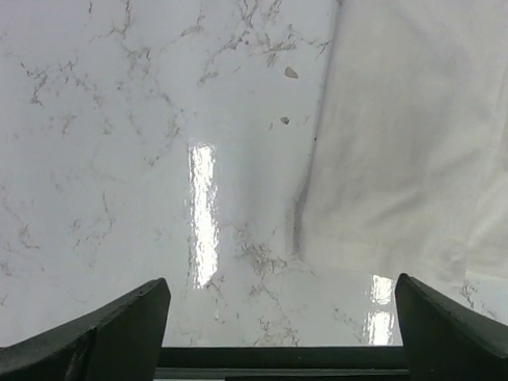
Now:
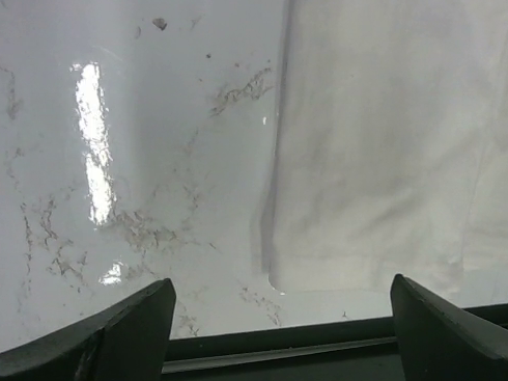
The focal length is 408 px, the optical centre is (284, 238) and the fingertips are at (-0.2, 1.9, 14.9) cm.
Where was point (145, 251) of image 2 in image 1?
[264, 275]
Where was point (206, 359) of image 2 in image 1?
[305, 370]
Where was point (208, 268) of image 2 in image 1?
[309, 290]
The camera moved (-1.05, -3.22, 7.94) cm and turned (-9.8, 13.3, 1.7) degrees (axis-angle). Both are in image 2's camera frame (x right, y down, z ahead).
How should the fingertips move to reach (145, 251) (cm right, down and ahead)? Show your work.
Match in image 1: (264, 275)
Lens distortion: small
With the camera's turn undone = (264, 275) rotated by (9.8, -13.3, -1.7) degrees = (166, 207)
Shift in y = 207 - 251 = -44 px
Pixels from centre = 207 - 238 = -31 px
Depth = (focal length · move down - pixels from centre · move ahead) / shift = (408 · (-3.22) - (-31) · 7.94) / (-44) = (-1313.76 - (-246.14)) / (-44) = -1067.62 / (-44) = 24.3 cm
Right of the camera = (x - centre x) · depth / focal length = (145 - 284) · 24.3 / 408 = -8.3 cm
Down from the camera = (y - centre y) · depth / focal length = (251 - 238) · 24.3 / 408 = 0.8 cm
From the fingertips = (right, down, depth) - fingertips = (-8.3, 0.8, 24.3) - (-0.2, 1.9, 14.9) = (-8.1, -1.1, 9.4) cm
Between the fingers? no
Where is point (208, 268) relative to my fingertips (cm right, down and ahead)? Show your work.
Match in image 1: (309, 290)
Lens distortion: small
With the camera's turn undone = (309, 290) rotated by (9.8, -13.3, -1.7) degrees = (214, 220)
Shift in y = 220 - 268 = -48 px
Pixels from centre = 220 - 238 = -18 px
Depth = (focal length · move down - pixels from centre · move ahead) / shift = (408 · (-3.22) - (-18) · 7.94) / (-48) = (-1313.76 - (-142.92)) / (-48) = -1170.84 / (-48) = 24.4 cm
Right of the camera = (x - centre x) · depth / focal length = (208 - 284) · 24.4 / 408 = -4.5 cm
Down from the camera = (y - centre y) · depth / focal length = (268 - 238) · 24.4 / 408 = 1.8 cm
From the fingertips = (right, down, depth) - fingertips = (-4.5, 1.8, 24.4) - (-0.2, 1.9, 14.9) = (-4.3, -0.1, 9.5) cm
Between the fingers? no
